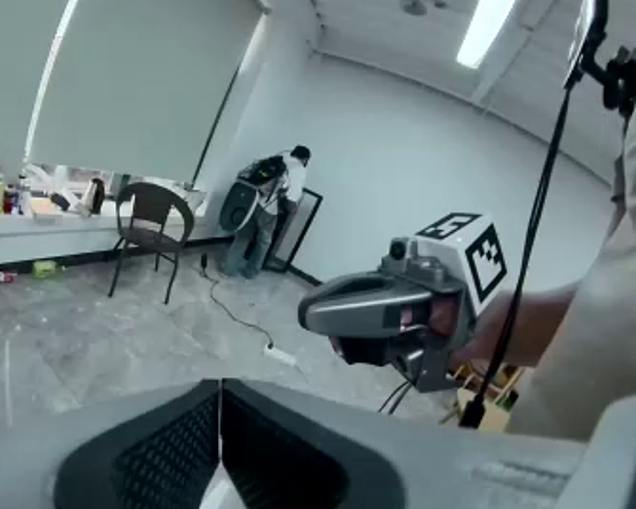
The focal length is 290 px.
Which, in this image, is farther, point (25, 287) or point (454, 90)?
point (454, 90)

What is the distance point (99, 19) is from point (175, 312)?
190.7 cm

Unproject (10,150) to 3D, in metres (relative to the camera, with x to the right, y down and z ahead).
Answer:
(-1.550, -0.553, 0.872)

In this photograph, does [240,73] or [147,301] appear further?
[240,73]

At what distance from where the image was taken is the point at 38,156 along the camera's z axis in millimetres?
1064

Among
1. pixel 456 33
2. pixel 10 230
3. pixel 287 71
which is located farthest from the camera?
pixel 287 71

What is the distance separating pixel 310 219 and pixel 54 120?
271.4 cm

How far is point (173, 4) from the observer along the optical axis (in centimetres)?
141.0

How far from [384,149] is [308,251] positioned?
4.811 ft

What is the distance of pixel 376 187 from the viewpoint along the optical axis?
3.271m

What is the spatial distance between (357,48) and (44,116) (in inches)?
133.47

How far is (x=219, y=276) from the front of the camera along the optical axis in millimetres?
2495

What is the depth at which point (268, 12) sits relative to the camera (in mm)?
2365

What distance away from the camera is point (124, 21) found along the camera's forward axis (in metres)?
1.159

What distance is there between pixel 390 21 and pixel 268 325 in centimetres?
306.7

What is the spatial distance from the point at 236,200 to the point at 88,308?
146.4cm

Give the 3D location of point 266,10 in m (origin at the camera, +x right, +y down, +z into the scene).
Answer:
(-0.357, -2.466, 2.337)

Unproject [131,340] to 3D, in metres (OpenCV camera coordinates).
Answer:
(-0.949, 0.478, 1.258)

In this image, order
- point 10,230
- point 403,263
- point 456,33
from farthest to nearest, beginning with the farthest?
point 456,33, point 10,230, point 403,263

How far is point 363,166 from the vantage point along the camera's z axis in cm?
327.8

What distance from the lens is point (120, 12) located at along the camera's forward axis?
1.100 meters

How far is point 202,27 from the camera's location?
176.4 centimetres

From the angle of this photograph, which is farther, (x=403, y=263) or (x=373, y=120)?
(x=373, y=120)
